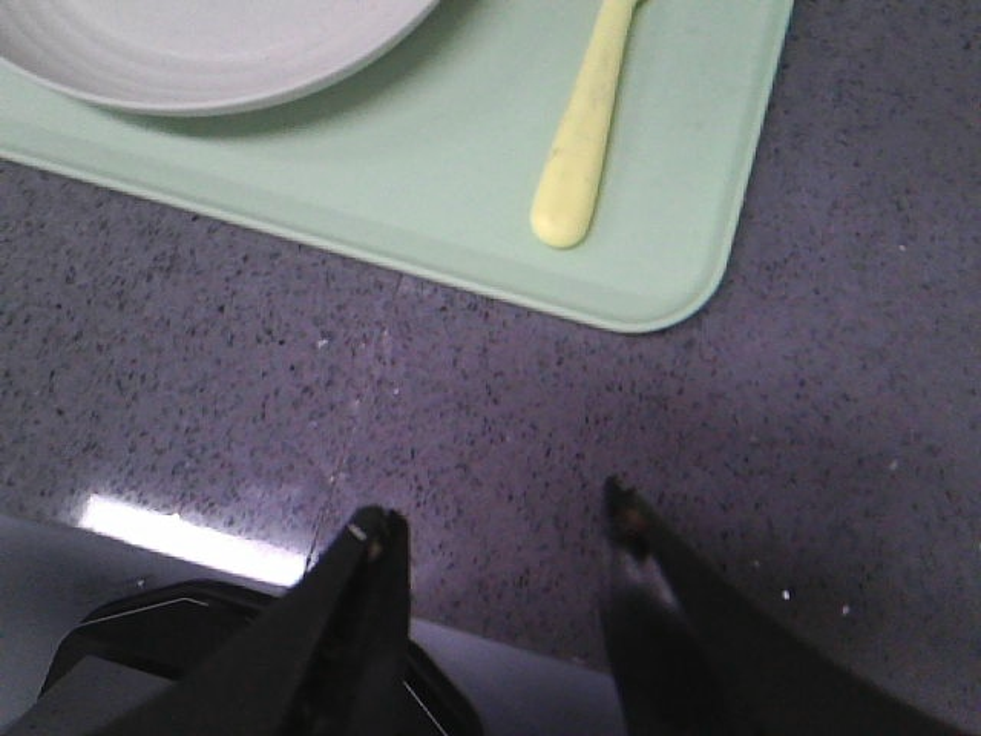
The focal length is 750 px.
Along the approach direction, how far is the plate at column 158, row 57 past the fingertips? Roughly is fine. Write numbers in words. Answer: twenty-two centimetres
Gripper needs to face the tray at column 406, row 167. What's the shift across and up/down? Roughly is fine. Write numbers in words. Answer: left: three centimetres; up: three centimetres
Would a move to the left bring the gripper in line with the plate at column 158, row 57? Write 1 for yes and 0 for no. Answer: 1
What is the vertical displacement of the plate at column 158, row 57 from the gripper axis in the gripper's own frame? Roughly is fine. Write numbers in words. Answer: up: seven centimetres
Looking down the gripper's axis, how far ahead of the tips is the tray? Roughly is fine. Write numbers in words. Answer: twenty centimetres
